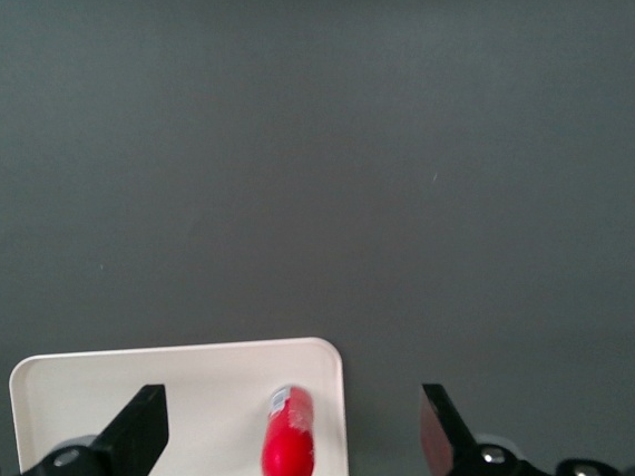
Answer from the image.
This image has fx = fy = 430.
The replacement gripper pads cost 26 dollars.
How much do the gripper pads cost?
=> 26 dollars
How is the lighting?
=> dim but even
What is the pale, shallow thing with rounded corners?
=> a tray
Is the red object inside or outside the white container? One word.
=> inside
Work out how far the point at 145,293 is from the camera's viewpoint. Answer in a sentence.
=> Relative to the camera, the point at 145,293 sits at a depth of 0.484 m.
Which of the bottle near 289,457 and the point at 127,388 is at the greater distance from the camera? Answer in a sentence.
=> Out of the bottle near 289,457 and the point at 127,388, the one further from the camera is the point at 127,388.
